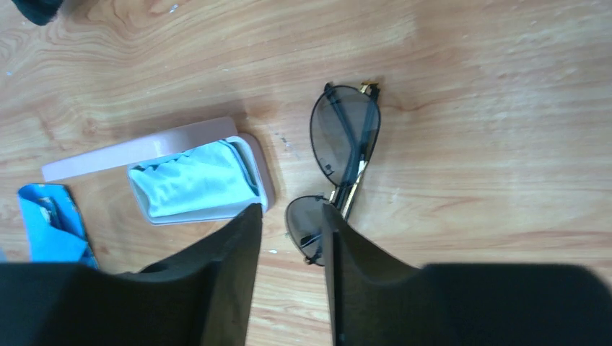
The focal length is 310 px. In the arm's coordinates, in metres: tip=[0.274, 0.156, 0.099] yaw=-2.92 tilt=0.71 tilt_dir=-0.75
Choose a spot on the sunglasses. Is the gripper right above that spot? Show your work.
Sunglasses: at (346, 138)
Where the gripper would land: (345, 168)
Offset right in the image: about 0.000 m
Offset up in the image: about 0.021 m
Image right, in the arm's axes = (cos(yaw), sin(yaw)) = (cos(-2.92), sin(-2.92)) = (-0.976, -0.220)
Image up, in the arm's axes = (-sin(yaw), cos(yaw)) = (0.220, -0.976)
Move = offset right * image right + offset up * image up = 0.000 * (-0.976, -0.220) + 0.021 * (0.220, -0.976) = (0.005, -0.020) m
Goal = tip + move = (0.274, 0.156) + (0.005, -0.020) = (0.279, 0.136) m
Distance to move = sqrt(0.005^2 + (-0.020)^2) = 0.021 m
Lined up (within 0.02 m)? 0.021 >= 0.02, so no
